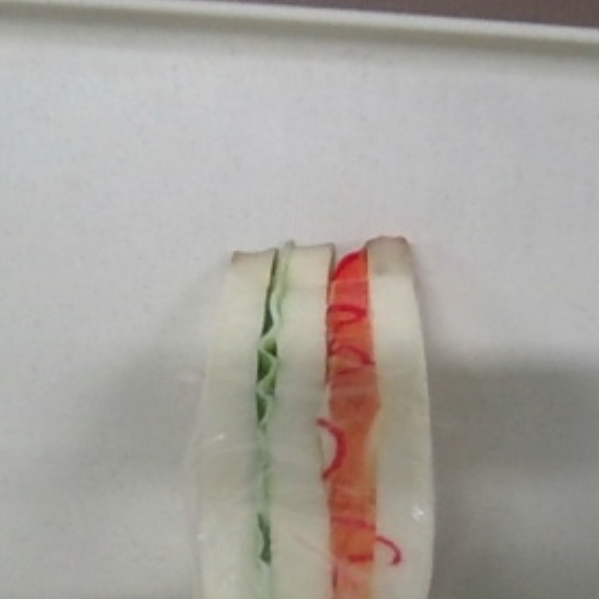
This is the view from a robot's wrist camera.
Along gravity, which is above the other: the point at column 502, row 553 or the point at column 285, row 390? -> It's the point at column 285, row 390.
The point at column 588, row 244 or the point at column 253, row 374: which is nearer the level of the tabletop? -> The point at column 588, row 244 is lower.
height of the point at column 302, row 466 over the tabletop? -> Its height is 67 mm.
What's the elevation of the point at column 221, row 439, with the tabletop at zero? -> It's 59 mm up.
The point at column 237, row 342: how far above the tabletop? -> Its height is 36 mm.
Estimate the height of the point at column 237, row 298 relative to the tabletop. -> It's 21 mm up.
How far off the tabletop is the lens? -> The camera is at 225 mm.
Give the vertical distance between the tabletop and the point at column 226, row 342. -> It's 35 mm up.
